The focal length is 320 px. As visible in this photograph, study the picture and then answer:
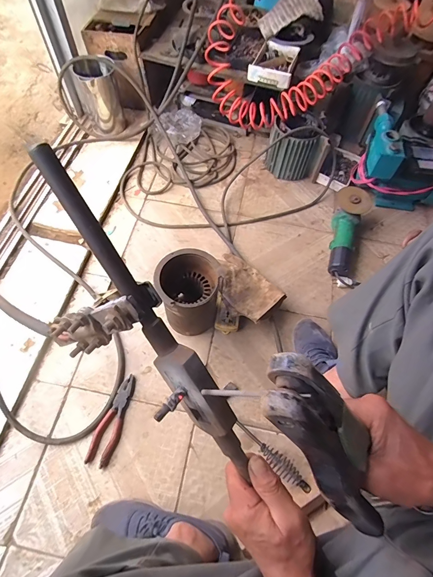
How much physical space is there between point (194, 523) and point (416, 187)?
1.03 metres

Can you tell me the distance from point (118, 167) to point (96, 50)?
0.40 m

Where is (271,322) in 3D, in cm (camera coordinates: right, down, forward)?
(13.7, 8.4, 80.4)

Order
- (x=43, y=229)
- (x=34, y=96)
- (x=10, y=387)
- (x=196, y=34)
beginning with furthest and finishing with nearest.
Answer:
(x=34, y=96)
(x=196, y=34)
(x=43, y=229)
(x=10, y=387)

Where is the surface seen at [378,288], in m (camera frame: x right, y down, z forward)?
(0.271, 0.000, 0.538)

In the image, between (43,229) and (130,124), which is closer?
(43,229)

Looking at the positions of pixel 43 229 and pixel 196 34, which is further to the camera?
pixel 196 34

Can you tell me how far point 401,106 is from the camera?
112.0 cm

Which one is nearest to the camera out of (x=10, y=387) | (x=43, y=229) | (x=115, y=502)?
(x=115, y=502)

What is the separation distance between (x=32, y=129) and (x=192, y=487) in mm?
1215

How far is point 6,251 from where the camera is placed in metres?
0.90

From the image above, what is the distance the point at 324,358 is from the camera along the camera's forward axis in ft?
2.36

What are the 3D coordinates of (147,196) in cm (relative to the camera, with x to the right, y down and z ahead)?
(-22.1, -29.5, 103.9)

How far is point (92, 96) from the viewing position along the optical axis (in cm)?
104.0

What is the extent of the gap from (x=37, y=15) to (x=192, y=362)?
1172 millimetres

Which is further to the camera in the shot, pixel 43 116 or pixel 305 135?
pixel 43 116

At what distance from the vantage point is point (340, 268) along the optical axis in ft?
2.88

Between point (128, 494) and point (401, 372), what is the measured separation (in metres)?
0.57

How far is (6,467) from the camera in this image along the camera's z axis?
2.213ft

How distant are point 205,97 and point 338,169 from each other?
0.53 metres

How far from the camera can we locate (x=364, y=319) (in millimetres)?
550

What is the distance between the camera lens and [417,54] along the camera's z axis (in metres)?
1.04

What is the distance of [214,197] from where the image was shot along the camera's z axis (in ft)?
3.43
